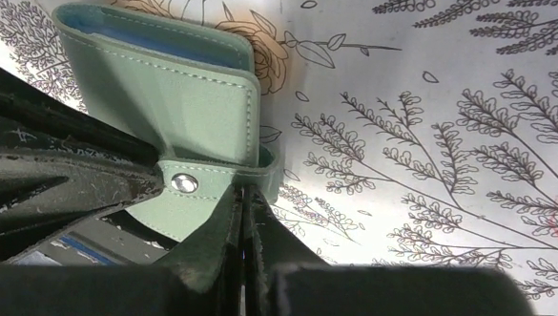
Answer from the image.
Prompt: Is the separation between the surface at column 376, row 33 and the camera under 6cm? Write 1 for yes and 0 for no.
Response: 0

Prompt: In this picture, how far from the camera is the surface at column 297, row 93 in cm?
Response: 12.8

Prompt: Does the surface at column 378, row 178 or the surface at column 344, row 31 sit farther from the camera?
Response: surface at column 378, row 178

